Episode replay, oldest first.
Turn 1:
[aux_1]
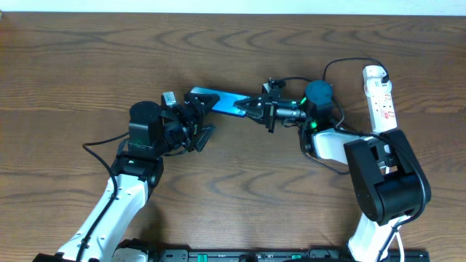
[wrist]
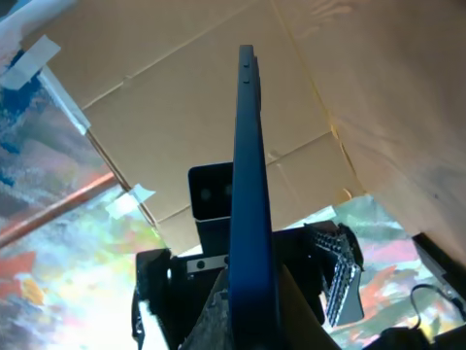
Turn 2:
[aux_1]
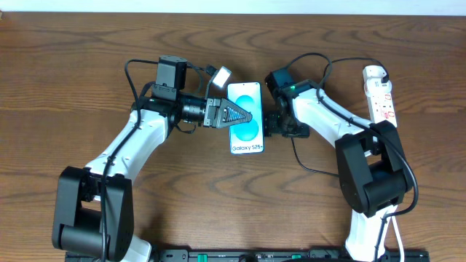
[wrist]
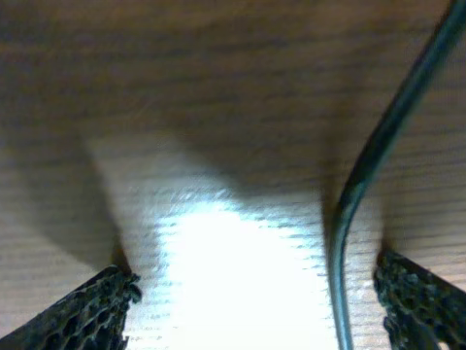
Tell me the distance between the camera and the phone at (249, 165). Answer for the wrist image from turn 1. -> Approximately 3.6 inches.
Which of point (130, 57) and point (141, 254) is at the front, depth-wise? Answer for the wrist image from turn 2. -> Point (130, 57) is closer to the camera.
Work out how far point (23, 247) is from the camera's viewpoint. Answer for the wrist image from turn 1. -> Approximately 39.4 inches.
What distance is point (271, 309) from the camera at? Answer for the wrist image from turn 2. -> Maybe 4.0 inches.
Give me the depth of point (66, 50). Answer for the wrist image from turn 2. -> The camera is 2.7 inches from point (66, 50).
